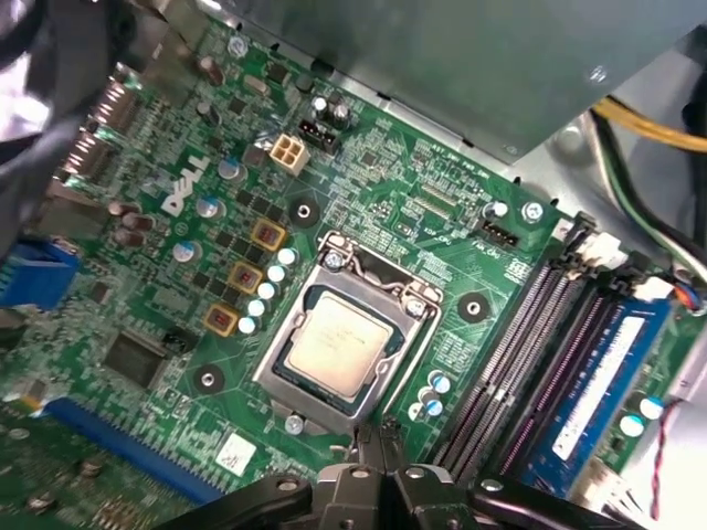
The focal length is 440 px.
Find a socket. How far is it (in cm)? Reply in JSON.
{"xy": [289, 390], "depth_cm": 16.5}
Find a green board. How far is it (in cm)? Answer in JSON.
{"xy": [442, 231], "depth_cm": 17.0}
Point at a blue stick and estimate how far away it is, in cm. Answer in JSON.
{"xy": [602, 381], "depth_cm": 14.6}
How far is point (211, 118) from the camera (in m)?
0.165
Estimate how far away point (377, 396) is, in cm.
16.5
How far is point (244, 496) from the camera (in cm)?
9.3
